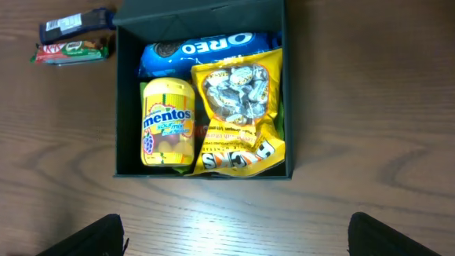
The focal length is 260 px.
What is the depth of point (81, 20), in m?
0.387
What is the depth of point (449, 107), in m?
0.277
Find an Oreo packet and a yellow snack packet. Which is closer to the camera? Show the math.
Oreo packet: at (169, 58), depth ~ 31.8 cm
Yellow snack packet: at (237, 82), depth ~ 28.0 cm
Depths: 28.0 < 31.8
Closer to the camera: yellow snack packet
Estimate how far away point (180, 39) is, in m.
0.324
